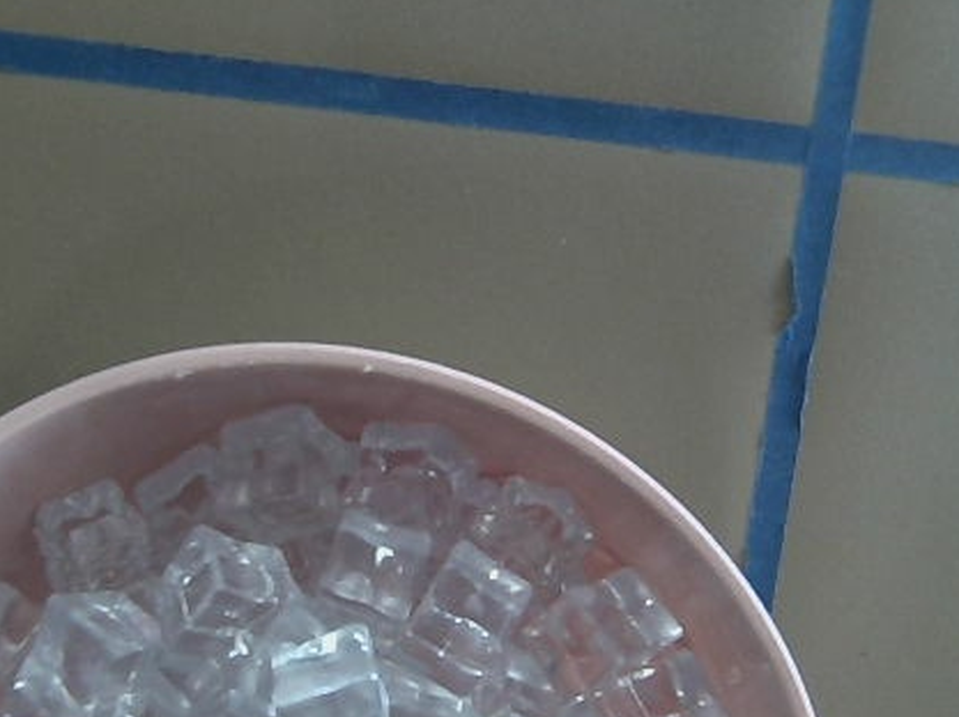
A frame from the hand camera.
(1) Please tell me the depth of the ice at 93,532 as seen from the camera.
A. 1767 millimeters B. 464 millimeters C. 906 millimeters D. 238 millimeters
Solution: D.
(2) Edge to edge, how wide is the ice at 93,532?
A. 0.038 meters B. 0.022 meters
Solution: B.
